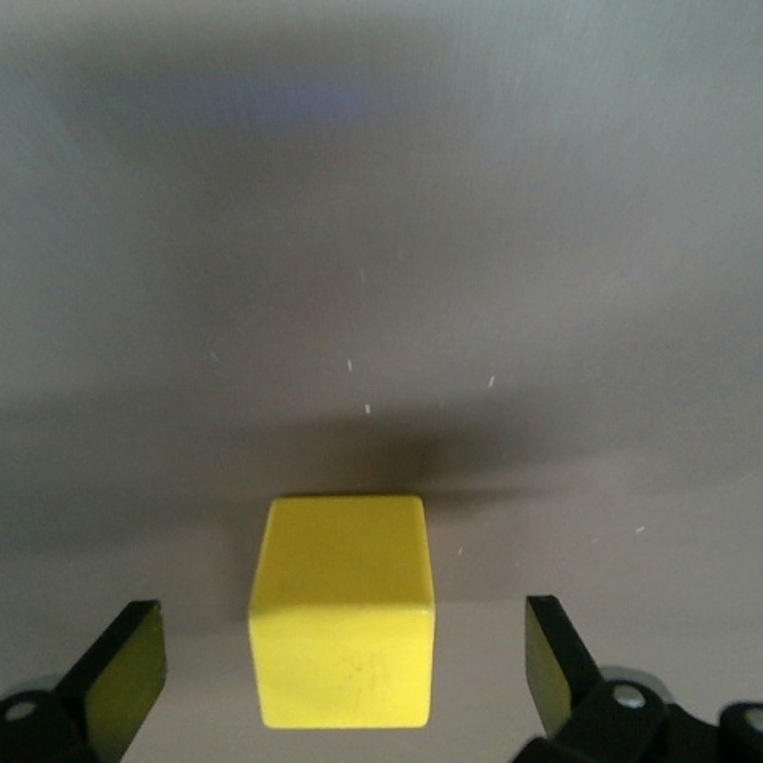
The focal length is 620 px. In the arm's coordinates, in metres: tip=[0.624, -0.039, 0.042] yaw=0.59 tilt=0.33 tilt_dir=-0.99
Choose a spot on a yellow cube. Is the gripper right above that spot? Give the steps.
Yellow cube: pixel (340, 619)
Where the gripper would land: (348, 559)
Gap right in the picture ≈ -0.001 m
Gap up in the picture ≈ -0.007 m
Picture right, in the arm's axes = (cos(yaw), sin(yaw)) = (cos(0.59), sin(0.59)) = (0.831, 0.556)
Picture up, in the arm's axes = (-sin(yaw), cos(yaw)) = (-0.556, 0.831)
Move = gap right · picture right + gap up · picture up = -0.001 · (0.831, 0.556) + (-0.007) · (-0.556, 0.831) = (0.003, -0.006) m
Goal = tip + move = (0.624, -0.039) + (0.003, -0.006) = (0.627, -0.045) m
Distance to move = √(0.003² + (-0.006)²) = 0.007 m
Lined up (within 0.02 m)? 0.007 < 0.02, so yes
